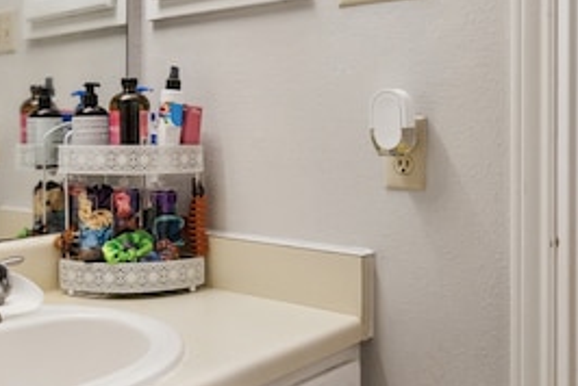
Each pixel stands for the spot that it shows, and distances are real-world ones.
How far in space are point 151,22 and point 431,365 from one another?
0.81m

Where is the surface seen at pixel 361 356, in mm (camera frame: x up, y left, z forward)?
(-251, -109, 1074)

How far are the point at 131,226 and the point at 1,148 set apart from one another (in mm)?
275

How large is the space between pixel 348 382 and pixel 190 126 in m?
0.50

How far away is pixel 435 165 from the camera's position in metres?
1.00

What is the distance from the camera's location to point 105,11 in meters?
1.32

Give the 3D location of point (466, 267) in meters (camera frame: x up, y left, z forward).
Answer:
(-0.10, -0.25, 0.98)

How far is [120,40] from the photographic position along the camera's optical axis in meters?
1.34

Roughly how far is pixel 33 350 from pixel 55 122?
46 cm

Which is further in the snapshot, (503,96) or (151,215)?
(151,215)

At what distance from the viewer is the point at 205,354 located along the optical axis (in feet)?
2.78

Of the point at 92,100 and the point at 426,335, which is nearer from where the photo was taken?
the point at 426,335

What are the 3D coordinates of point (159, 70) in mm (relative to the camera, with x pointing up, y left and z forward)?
(239, 253, 1319)

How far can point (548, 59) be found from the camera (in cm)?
90

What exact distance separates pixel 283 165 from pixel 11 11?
564 mm

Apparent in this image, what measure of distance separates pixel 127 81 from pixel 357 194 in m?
0.46

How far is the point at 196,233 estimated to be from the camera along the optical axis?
1.21 m

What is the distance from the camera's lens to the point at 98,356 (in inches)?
39.2

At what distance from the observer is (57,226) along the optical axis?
1.24 metres

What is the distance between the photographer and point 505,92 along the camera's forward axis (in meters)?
0.93
